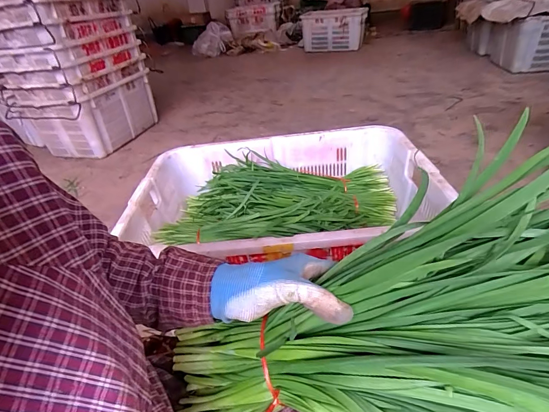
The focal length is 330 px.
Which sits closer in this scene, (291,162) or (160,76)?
(291,162)

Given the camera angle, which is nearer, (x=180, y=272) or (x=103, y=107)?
(x=180, y=272)

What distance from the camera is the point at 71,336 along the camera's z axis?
0.19 metres

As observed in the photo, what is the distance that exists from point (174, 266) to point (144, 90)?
161.1cm

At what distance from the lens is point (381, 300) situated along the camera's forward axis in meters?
0.29

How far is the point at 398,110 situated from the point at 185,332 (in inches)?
68.43

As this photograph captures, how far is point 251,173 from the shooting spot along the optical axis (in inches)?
34.08

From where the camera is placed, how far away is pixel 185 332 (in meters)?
0.36

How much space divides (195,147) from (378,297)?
71.9 centimetres

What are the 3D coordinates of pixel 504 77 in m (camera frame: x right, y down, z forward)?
(1.405, -0.782, 2.013)

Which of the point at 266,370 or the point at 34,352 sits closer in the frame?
the point at 34,352

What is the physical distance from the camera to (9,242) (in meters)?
0.19

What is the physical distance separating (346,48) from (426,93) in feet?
2.99

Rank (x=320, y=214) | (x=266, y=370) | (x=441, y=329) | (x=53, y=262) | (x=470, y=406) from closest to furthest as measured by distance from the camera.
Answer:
(x=53, y=262) → (x=470, y=406) → (x=441, y=329) → (x=266, y=370) → (x=320, y=214)

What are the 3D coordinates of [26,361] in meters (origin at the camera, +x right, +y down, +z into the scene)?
(-0.132, 0.082, 0.175)

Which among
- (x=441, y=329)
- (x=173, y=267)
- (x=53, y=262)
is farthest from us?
(x=173, y=267)

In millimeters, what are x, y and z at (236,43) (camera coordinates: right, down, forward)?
(-299, -1294, 2625)

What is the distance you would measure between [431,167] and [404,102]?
1.34 m

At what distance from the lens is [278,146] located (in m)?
0.90

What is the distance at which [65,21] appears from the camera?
1254 millimetres

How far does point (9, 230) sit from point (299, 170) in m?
0.81

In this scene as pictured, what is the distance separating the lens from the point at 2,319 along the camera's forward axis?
172mm

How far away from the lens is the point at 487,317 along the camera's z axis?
24.8cm
